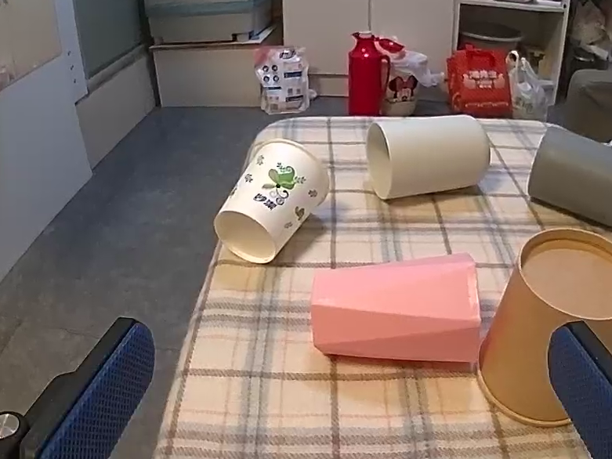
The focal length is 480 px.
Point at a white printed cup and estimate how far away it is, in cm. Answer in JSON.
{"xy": [272, 200], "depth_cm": 35.2}
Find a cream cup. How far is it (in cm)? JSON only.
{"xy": [429, 157], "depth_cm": 41.8}
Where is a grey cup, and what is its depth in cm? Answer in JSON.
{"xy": [585, 178], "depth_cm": 39.4}
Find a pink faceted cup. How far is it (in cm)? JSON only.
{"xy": [396, 319], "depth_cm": 26.2}
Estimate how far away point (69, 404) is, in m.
0.070
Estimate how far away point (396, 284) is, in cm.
27.2
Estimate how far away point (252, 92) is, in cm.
196.2
